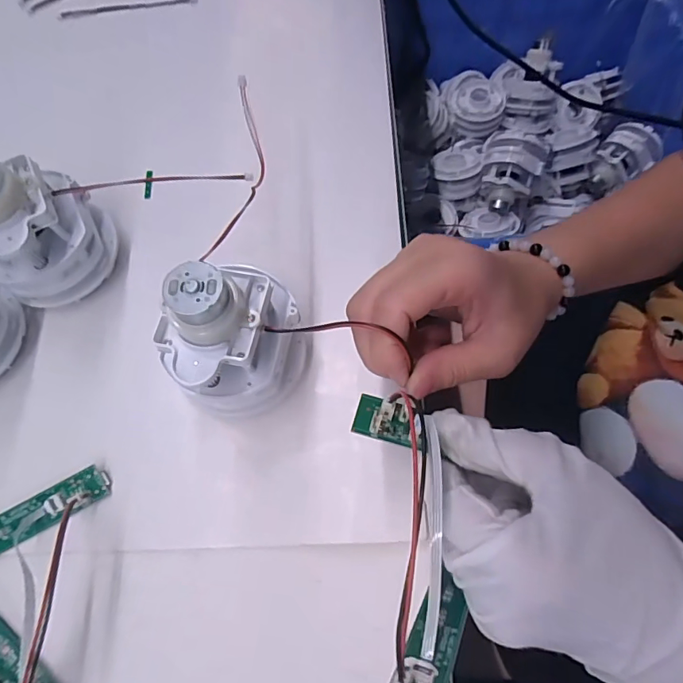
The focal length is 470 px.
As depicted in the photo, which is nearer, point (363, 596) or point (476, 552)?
point (476, 552)

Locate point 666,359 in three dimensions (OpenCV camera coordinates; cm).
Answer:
(23.3, 1.4, 33.6)

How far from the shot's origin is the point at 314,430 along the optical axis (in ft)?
0.802

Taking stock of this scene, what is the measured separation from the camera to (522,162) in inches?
21.61

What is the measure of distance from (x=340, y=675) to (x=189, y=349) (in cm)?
16.3

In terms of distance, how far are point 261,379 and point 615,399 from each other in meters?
0.266

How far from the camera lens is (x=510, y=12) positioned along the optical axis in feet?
2.136

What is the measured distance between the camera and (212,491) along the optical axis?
0.234m

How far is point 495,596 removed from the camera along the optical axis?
0.519ft

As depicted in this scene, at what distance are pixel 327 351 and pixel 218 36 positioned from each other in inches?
11.05

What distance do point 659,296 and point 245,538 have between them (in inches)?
11.95

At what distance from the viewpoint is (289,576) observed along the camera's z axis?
0.221 metres

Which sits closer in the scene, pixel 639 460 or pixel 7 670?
pixel 7 670

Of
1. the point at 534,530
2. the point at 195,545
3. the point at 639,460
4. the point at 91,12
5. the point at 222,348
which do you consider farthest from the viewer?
the point at 91,12

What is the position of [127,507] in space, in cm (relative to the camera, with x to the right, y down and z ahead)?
(-10.8, 8.4, 23.4)

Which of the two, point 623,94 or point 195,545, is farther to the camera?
point 623,94

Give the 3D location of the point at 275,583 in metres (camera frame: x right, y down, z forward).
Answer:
(-0.032, 0.116, 0.221)

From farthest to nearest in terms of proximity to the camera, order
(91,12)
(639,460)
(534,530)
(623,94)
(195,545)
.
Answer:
1. (623,94)
2. (91,12)
3. (639,460)
4. (195,545)
5. (534,530)

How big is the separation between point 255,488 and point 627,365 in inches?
11.08

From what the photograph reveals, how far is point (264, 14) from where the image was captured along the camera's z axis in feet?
1.222

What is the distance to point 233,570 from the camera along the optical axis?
0.222 m

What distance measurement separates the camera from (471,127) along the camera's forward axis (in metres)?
0.651

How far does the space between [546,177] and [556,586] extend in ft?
2.027
